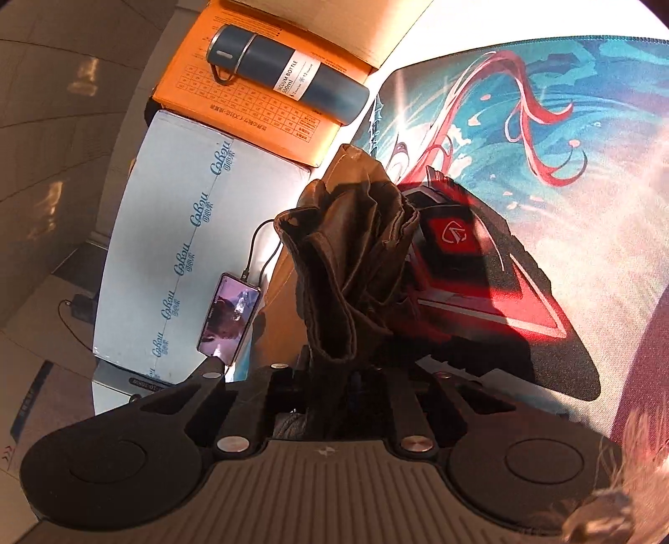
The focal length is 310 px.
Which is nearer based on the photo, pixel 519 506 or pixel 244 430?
pixel 519 506

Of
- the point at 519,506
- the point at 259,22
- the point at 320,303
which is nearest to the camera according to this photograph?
the point at 519,506

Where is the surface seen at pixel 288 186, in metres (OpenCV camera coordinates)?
(-0.057, -0.147, 0.478)

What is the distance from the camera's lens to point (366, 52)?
347 mm

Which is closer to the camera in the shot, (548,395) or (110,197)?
(548,395)

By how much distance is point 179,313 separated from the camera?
497 mm

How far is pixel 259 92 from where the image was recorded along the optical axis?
39.0cm

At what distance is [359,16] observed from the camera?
0.996 feet

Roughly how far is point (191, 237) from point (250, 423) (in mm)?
454

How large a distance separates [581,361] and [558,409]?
0.054 ft

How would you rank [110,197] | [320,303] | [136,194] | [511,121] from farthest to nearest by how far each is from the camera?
1. [110,197]
2. [136,194]
3. [511,121]
4. [320,303]

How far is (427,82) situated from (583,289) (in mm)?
232

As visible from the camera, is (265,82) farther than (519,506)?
Yes

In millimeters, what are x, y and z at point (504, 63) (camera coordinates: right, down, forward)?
(114, -136, 137)

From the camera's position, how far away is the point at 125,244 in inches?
17.13

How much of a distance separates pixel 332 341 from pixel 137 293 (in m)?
0.488

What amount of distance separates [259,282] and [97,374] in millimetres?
420

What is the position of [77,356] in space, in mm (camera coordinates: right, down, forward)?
(-2185, 686, 2053)

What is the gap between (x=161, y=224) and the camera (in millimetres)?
443

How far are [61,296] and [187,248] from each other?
327.1cm

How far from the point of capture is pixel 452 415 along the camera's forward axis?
6.7 cm

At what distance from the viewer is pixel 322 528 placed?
0.118 feet

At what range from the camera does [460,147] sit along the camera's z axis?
16.3 centimetres
